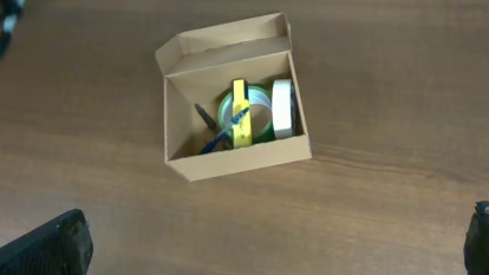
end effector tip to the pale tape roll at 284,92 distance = 18 inches.
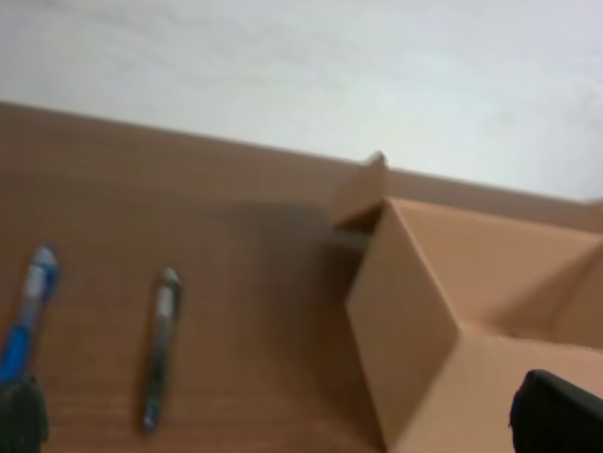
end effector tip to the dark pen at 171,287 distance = 11 inches.
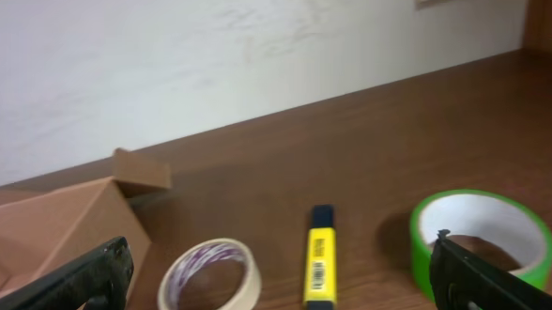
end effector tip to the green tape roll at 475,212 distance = 9 inches.
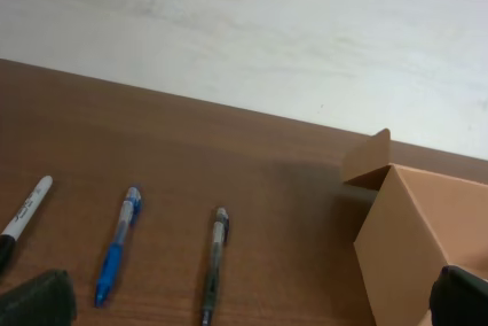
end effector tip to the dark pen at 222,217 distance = 11 inches.
